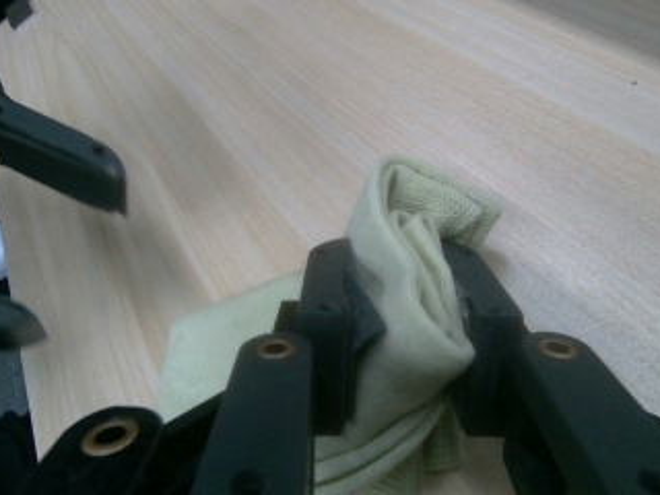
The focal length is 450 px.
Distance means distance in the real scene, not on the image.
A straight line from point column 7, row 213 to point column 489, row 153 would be twenty-three centimetres long.
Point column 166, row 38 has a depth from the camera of twenty-four centimetres.
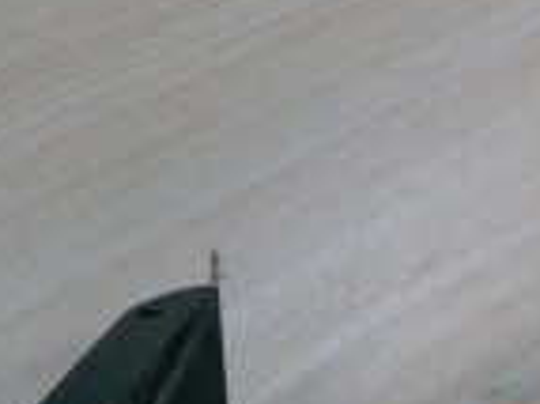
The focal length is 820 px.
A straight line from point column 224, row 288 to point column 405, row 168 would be four centimetres long.
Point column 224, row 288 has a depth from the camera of thirteen centimetres.
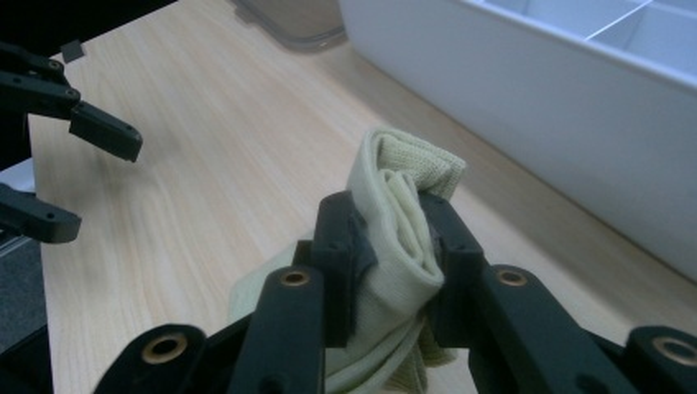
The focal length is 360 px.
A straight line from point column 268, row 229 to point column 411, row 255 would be thirteen centimetres long.
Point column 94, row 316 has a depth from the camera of eighteen centimetres.
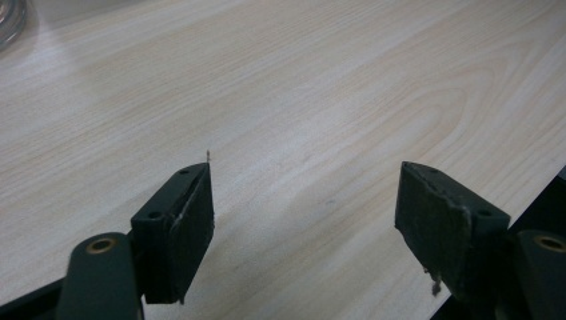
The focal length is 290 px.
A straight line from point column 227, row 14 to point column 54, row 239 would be fifteen centimetres long.
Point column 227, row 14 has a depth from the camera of eighteen centimetres.
